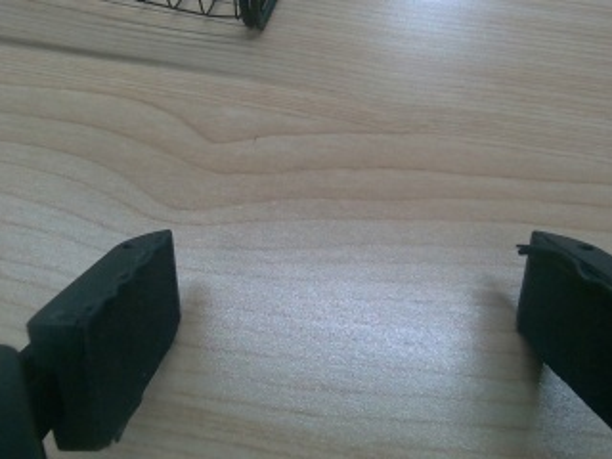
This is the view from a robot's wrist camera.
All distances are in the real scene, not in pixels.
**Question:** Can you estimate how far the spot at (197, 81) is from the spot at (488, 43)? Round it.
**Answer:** roughly 4 inches

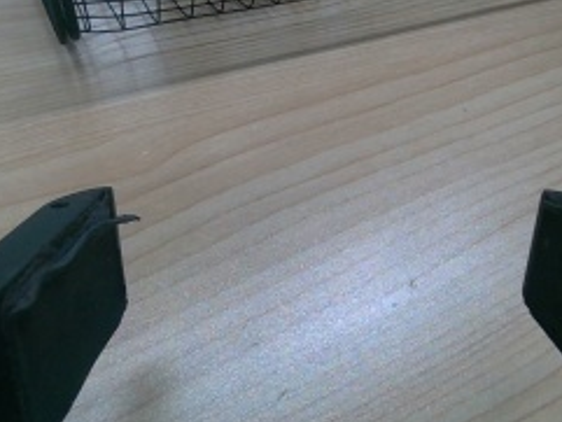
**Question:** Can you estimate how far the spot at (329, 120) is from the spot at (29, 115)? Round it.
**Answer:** roughly 4 inches

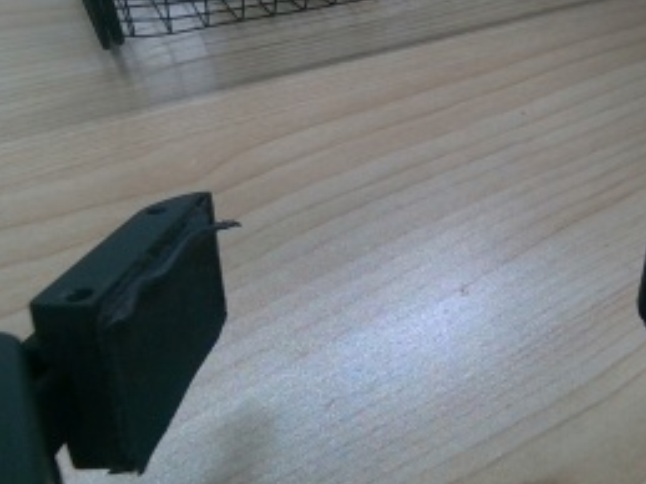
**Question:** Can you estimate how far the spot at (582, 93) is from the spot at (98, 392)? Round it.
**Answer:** roughly 8 inches

